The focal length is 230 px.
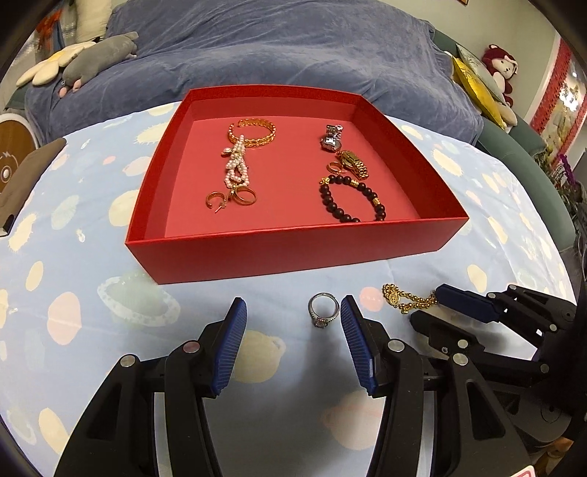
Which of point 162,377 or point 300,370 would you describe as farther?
point 300,370

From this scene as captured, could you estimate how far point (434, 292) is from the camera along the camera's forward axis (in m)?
0.16

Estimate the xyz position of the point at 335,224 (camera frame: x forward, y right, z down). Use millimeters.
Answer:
(119, 21, -12)

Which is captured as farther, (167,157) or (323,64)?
(323,64)

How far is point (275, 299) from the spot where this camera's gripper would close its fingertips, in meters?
0.02

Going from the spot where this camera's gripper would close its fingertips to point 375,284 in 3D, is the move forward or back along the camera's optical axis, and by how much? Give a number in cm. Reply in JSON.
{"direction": "forward", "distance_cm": 2.8}

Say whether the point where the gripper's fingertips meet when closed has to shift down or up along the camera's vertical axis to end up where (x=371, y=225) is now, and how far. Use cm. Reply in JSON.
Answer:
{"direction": "up", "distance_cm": 4.7}

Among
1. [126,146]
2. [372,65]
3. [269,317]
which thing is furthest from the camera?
[372,65]

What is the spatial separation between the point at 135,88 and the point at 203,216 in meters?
0.78

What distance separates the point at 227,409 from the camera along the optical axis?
99 millimetres

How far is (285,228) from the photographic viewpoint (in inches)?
4.41

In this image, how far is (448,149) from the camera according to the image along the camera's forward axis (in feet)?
1.13

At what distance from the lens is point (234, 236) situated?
10.8 cm

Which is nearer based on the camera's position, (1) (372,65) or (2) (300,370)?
(2) (300,370)

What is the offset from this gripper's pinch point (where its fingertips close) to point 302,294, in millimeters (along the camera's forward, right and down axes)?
(16, 5, -4)

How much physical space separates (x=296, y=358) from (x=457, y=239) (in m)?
0.21

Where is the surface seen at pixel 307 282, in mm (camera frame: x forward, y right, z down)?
(152, 8, 24)

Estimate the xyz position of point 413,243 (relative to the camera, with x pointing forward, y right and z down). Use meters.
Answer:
(0.158, 0.091, -0.003)

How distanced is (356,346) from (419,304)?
9.9cm

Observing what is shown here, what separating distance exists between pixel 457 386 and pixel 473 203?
311 millimetres

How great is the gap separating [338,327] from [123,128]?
1.251 ft

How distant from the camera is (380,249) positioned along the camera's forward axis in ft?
0.51

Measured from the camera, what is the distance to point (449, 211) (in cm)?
16.7

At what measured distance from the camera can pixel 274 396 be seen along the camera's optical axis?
4.25 inches

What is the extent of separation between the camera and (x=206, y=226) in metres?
0.16

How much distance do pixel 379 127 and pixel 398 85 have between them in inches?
27.72

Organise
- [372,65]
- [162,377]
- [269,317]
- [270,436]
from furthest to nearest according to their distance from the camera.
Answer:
[372,65], [269,317], [270,436], [162,377]
